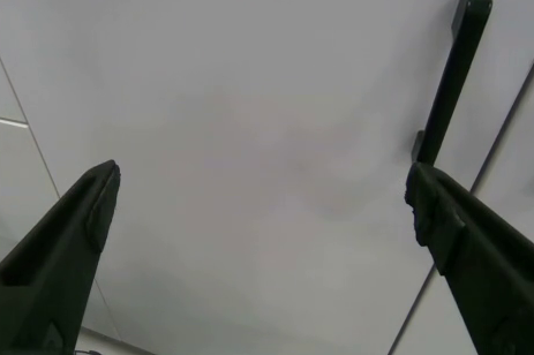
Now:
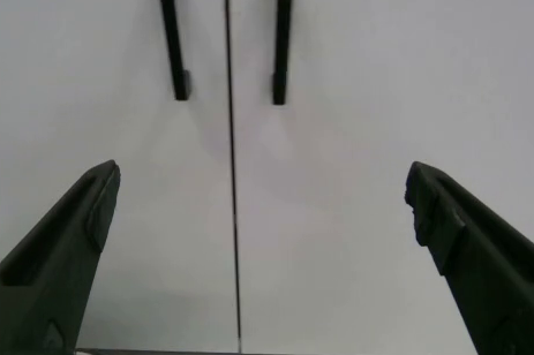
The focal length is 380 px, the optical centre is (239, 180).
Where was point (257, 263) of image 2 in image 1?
[419, 352]
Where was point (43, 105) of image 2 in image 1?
[236, 140]
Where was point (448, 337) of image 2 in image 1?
out of view
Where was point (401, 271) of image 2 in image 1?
out of view
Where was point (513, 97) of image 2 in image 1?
out of view
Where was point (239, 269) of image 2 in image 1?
[392, 350]
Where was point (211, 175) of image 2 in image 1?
[408, 254]
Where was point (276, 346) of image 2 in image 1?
out of view
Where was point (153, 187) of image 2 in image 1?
[329, 248]
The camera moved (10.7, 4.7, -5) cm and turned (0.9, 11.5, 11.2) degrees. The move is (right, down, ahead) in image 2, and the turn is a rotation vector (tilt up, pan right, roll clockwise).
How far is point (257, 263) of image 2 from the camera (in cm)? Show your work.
Match in image 1: (419, 352)
Lens distortion: small
Corrected for the turn = (419, 352) rotated by (-0.9, -11.5, -11.2) degrees = (361, 317)
Disparity in x = 361 - 257 = 104 px
Pixels from centre = 361 - 239 = 122 px
Depth = (focal length * move right - pixels from centre * move ahead) / disparity = (380 * 10.7 - 122 * (-5)) / 104 = (4066 - (-610)) / 104 = 4676 / 104 = 45.0 cm
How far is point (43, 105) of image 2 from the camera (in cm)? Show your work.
Match in image 1: (236, 140)
Lens distortion: small
Corrected for the turn = (236, 140) rotated by (-0.9, -11.5, -11.2) degrees = (152, 154)
Disparity in x = 152 - 43 = 109 px
Pixels from centre = 152 - 239 = -87 px
Depth = (focal length * move right - pixels from centre * move ahead) / disparity = (380 * 10.7 - (-87) * (-5)) / 109 = (4066 - 435) / 109 = 3631 / 109 = 33.3 cm
